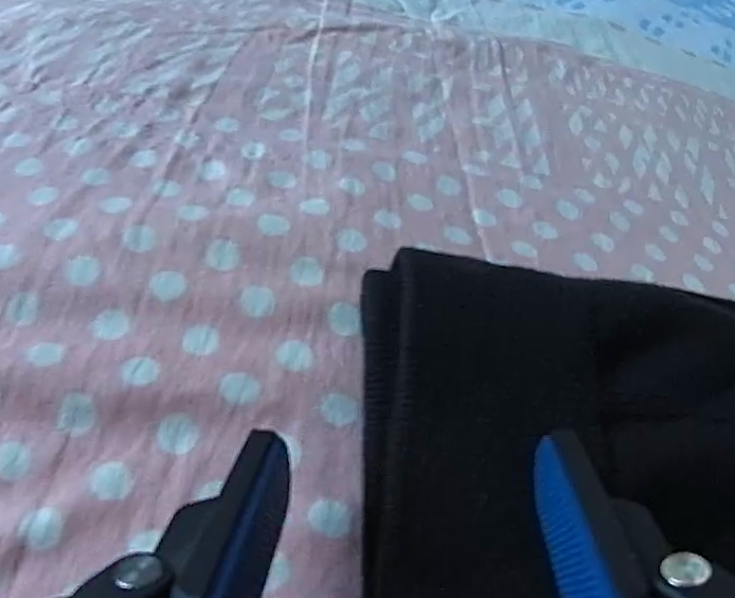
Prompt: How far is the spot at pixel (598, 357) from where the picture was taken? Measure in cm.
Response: 16 cm

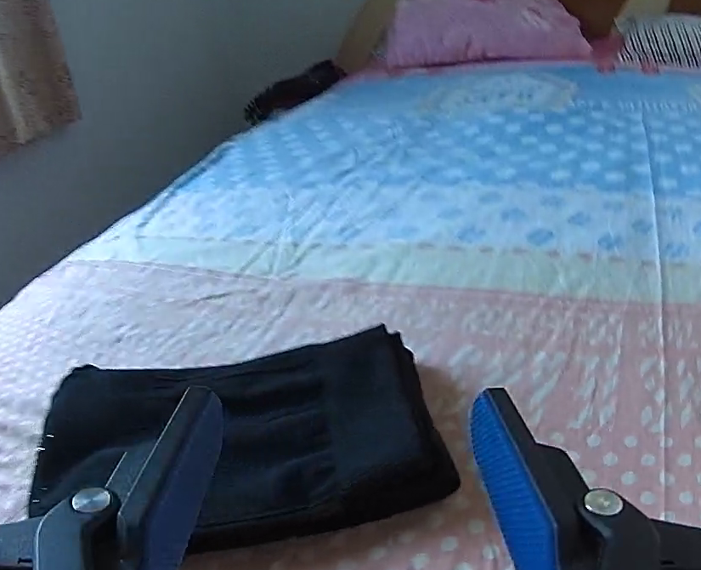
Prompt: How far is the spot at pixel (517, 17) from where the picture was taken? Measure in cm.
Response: 124 cm

